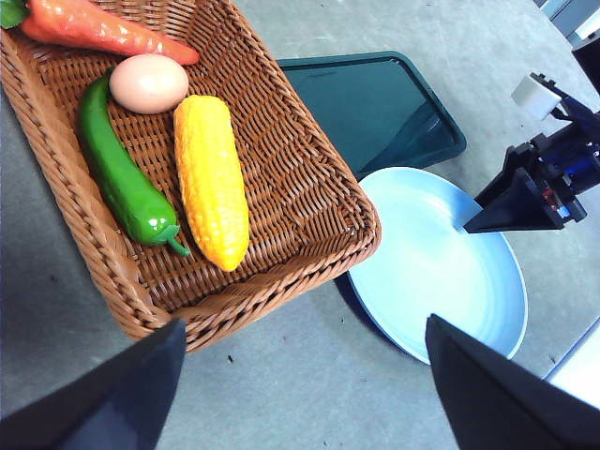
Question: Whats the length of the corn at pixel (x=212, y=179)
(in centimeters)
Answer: 13.5 cm

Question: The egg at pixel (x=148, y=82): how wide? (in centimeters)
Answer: 5.8 cm

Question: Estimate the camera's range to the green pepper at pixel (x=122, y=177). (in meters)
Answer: 0.278 m

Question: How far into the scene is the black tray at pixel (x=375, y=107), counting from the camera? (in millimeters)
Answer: 494 mm

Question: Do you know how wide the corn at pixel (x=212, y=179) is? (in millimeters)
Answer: 43 mm

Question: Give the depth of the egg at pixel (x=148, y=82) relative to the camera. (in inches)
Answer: 12.5 in

